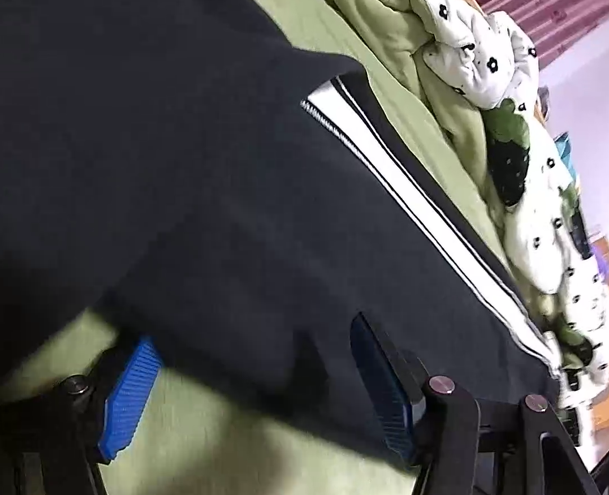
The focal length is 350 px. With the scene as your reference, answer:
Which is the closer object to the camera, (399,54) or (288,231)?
(288,231)

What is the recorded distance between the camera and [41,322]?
72mm

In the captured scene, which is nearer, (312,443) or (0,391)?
(0,391)

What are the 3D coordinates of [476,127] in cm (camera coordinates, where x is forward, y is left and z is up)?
(57.4, -33.3, 21.8)

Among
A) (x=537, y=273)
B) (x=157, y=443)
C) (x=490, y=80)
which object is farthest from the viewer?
(x=537, y=273)

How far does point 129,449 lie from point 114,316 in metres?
0.040

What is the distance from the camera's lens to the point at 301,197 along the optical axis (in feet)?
0.558

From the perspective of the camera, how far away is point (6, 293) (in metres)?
0.064

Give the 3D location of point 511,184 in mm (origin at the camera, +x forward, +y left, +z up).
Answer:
(609, -424, 118)

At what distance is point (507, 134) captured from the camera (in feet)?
1.874

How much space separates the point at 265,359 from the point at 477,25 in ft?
2.066

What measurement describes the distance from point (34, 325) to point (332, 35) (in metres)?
0.441

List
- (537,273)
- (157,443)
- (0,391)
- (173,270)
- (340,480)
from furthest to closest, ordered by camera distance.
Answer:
(537,273)
(340,480)
(173,270)
(157,443)
(0,391)

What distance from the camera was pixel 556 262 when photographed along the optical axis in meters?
0.669

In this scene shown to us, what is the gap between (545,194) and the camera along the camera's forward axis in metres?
0.653

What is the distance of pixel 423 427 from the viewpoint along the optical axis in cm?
7.2

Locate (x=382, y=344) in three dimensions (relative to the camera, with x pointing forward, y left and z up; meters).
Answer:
(0.100, -0.024, -0.029)

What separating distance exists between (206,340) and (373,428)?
93mm

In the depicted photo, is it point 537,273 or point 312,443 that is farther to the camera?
point 537,273

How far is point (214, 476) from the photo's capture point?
91mm

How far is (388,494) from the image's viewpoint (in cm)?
14.4

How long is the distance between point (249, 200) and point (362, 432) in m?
0.116

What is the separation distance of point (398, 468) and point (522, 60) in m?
0.720
